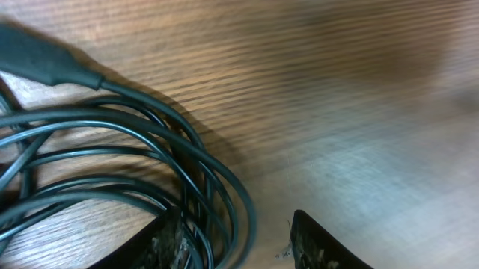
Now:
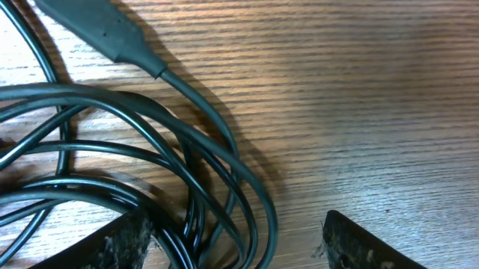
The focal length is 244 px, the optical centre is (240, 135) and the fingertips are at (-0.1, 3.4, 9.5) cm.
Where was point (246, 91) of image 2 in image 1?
[178, 92]
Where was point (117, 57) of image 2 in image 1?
[52, 81]
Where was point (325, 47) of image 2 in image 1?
[241, 42]
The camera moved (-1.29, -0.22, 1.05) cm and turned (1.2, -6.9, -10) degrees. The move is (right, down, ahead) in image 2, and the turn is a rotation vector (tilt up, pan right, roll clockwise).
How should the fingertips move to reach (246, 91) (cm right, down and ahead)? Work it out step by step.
Match in image 1: (178, 92)
Lens distortion: small
Corrected for the turn = (178, 92) rotated by (-1.2, 6.9, 10) degrees = (216, 91)
Disparity in x = 216 - 246 = -30 px
Pixels from centre = 216 - 240 = -24 px
Depth = (focal length · move right - pixels from centre · move ahead) / disparity = (244 · (-1.29) - (-24) · 1.05) / (-30) = (-314.76 - (-25.2)) / (-30) = -289.56 / (-30) = 9.7 cm
Right of the camera = (x - centre x) · depth / focal length = (246 - 240) · 9.7 / 244 = 0.2 cm
Down from the camera = (y - centre y) · depth / focal length = (91 - 135) · 9.7 / 244 = -1.7 cm
Offset = (right, down, depth) - fingertips = (0.2, -1.7, 9.7) - (-0.1, 3.4, 9.5) = (0.3, -5.1, 0.2) cm
Would closing now pinch that exact spot? no
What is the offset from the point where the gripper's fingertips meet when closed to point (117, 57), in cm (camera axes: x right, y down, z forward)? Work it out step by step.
Match in image 1: (52, 81)
Lens distortion: too large to triangulate
Depth by eye ≈ 7.6 cm
Right of the camera = (x - centre x) · depth / focal length = (117 - 240) · 7.6 / 244 = -3.8 cm
Down from the camera = (y - centre y) · depth / focal length = (57 - 135) · 7.6 / 244 = -2.4 cm
Offset = (right, down, depth) - fingertips = (-3.8, -2.4, 7.6) - (-0.1, 3.4, 9.5) = (-3.7, -5.8, -1.9) cm
Would closing now pinch that exact spot? no
